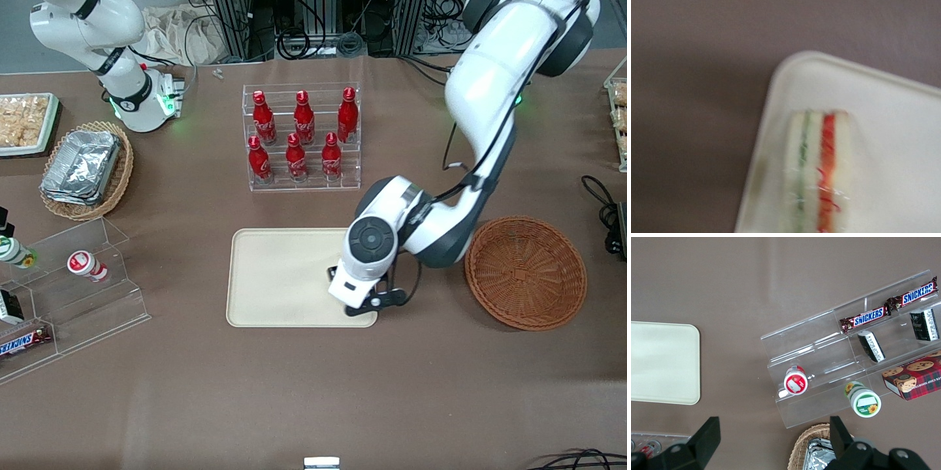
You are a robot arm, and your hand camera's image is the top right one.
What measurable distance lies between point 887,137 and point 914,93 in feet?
0.145

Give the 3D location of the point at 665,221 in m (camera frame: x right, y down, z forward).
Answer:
(-0.124, 0.109, 0.307)

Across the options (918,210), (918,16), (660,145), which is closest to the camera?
(918,16)

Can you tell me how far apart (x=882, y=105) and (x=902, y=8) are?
0.079 m

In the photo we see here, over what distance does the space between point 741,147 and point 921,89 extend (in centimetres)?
16.8

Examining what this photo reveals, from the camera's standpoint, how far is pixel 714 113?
0.280 meters

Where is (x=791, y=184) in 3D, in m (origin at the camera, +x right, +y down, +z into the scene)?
(0.004, 0.053, 0.229)

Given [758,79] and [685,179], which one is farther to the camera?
[685,179]

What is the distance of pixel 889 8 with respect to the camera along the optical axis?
0.805 feet

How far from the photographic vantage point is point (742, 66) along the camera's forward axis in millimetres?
269

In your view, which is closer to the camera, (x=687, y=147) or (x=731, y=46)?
(x=731, y=46)

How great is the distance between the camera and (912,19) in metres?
0.245

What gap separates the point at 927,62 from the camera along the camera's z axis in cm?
24.8

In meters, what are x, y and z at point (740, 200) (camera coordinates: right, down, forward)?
(-0.044, 0.083, 0.293)

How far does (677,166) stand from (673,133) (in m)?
0.033

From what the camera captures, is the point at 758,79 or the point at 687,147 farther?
the point at 687,147

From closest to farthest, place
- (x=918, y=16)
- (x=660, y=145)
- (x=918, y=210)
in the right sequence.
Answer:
(x=918, y=16), (x=918, y=210), (x=660, y=145)

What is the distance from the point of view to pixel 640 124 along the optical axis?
0.954ft

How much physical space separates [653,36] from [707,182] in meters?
0.139

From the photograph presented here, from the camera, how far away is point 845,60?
0.257m

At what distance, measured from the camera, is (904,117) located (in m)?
0.258

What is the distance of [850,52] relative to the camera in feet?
0.837

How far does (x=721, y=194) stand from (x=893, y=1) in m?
0.232
